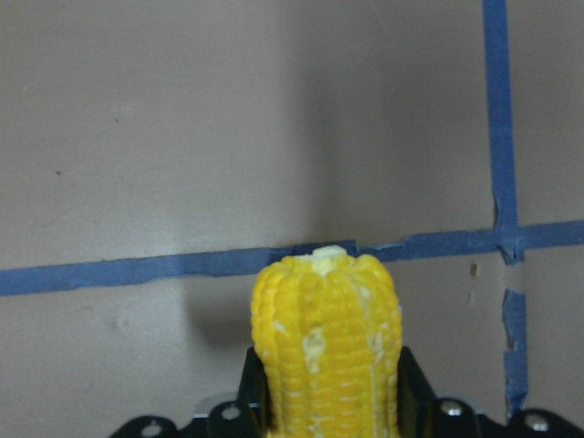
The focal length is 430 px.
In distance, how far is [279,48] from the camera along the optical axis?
164 millimetres

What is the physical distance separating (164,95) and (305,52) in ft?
0.186

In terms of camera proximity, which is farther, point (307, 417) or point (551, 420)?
point (307, 417)

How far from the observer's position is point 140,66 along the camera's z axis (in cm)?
16.2

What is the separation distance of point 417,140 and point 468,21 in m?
0.051

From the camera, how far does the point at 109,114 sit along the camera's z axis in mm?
165

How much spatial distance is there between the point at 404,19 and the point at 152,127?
10.7cm

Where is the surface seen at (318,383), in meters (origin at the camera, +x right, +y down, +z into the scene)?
(0.006, 0.050, 0.129)

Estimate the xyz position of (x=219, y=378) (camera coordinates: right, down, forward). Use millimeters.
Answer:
(-34, 66, 178)

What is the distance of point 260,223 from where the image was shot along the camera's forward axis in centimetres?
17.3

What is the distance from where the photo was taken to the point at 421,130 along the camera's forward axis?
6.81 inches

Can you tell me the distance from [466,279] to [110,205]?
5.86 inches

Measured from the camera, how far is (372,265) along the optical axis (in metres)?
0.141

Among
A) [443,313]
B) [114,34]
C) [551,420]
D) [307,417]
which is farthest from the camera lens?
[443,313]

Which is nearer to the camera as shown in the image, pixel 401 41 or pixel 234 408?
pixel 234 408

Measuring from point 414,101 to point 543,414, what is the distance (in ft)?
0.386

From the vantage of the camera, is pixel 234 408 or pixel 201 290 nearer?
pixel 234 408

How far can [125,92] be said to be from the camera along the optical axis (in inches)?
6.45

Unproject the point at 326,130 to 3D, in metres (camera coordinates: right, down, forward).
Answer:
(0.011, -0.036, 0.171)

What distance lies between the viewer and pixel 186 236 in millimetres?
172

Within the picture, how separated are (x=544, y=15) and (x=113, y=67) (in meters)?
0.171

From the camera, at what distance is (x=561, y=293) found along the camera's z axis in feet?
0.602

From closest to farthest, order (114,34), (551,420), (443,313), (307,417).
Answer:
(551,420)
(307,417)
(114,34)
(443,313)
